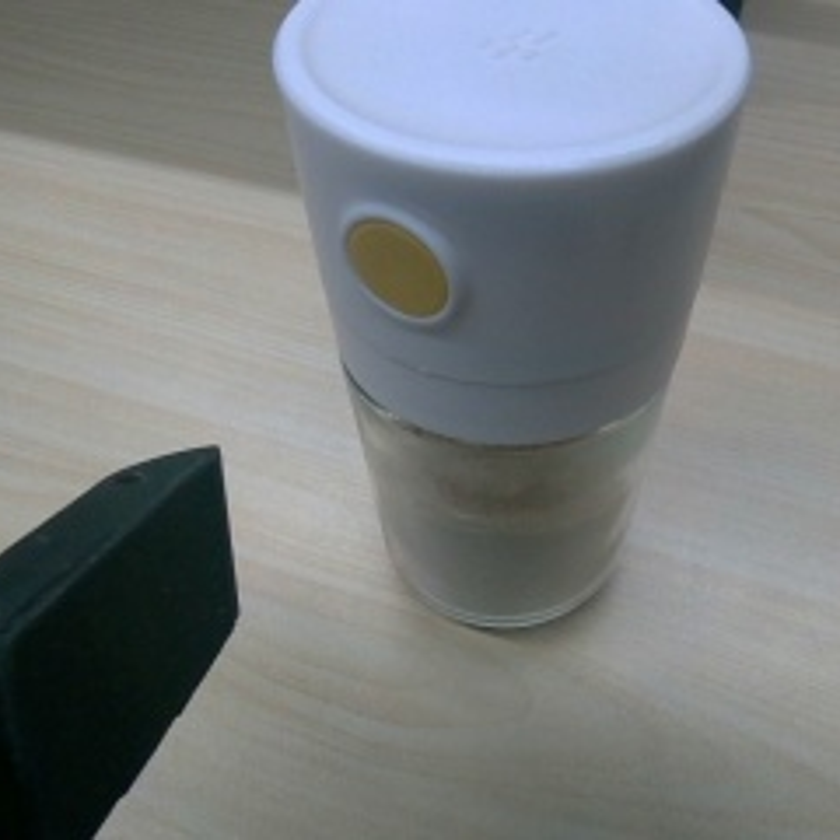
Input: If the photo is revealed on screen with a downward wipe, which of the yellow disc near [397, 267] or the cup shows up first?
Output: The cup
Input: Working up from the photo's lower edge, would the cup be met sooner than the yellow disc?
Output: No
